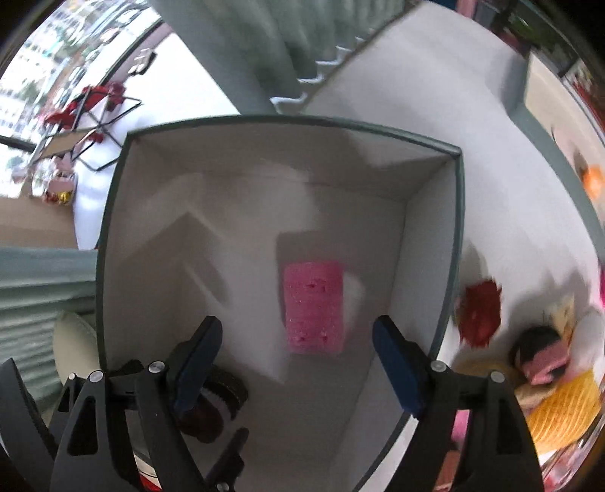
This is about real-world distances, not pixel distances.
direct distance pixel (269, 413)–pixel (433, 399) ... 0.185 m
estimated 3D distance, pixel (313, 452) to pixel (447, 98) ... 0.395 m
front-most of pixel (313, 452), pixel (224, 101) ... Pixel (313, 452)
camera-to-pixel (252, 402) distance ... 0.192 m
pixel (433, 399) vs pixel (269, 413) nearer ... Pixel (433, 399)
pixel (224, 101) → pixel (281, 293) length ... 1.022 m
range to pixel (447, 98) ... 0.159 m
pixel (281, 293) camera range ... 0.188 m
